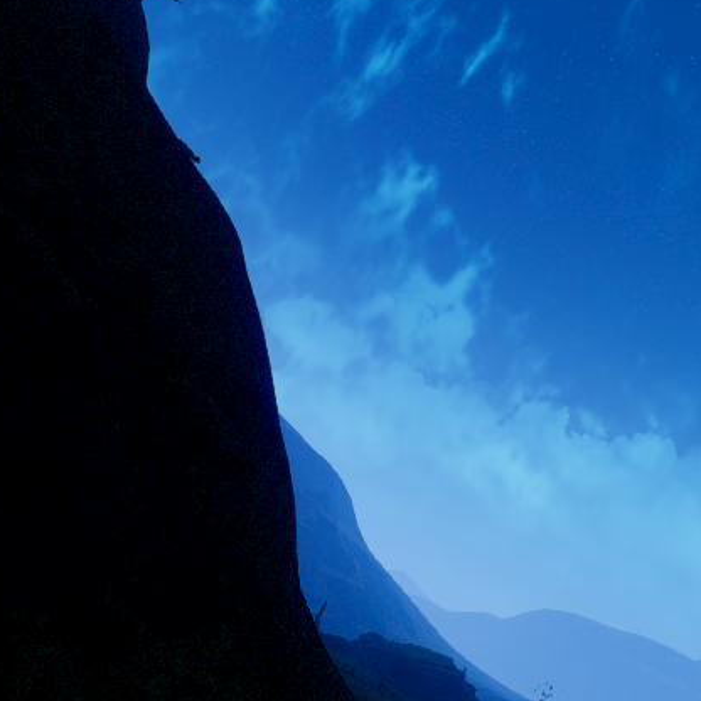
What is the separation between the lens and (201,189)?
1674cm

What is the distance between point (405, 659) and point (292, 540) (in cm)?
5353

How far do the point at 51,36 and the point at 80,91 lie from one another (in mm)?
1230

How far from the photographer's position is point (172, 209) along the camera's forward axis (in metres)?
15.4

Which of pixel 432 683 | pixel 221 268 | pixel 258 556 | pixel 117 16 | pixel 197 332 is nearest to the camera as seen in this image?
pixel 258 556

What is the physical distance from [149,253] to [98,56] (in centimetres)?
492

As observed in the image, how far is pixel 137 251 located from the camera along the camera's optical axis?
45.5 feet

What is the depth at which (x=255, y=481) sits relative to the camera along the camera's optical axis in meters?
13.0

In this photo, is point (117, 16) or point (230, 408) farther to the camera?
point (117, 16)

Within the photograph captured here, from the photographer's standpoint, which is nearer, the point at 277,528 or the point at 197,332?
the point at 277,528

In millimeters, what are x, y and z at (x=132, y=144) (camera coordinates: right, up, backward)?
(-6111, 5739, -14461)

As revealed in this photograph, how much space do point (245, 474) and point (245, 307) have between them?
6.15 metres

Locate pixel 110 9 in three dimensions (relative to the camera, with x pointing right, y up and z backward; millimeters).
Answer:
(-9644, 13618, -20471)

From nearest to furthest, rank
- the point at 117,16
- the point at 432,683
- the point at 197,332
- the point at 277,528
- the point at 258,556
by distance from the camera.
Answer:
the point at 258,556 → the point at 277,528 → the point at 197,332 → the point at 117,16 → the point at 432,683

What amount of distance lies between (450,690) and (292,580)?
56466mm

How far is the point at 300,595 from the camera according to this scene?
13912 mm

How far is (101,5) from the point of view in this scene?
20.0 metres

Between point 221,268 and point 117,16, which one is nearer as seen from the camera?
point 221,268

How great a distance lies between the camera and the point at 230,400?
1418 centimetres

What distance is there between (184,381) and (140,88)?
8.82 meters

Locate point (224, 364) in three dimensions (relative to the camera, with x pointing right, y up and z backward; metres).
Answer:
(-3.59, -0.39, -15.07)

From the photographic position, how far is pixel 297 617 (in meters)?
12.4

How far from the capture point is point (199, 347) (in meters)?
14.3
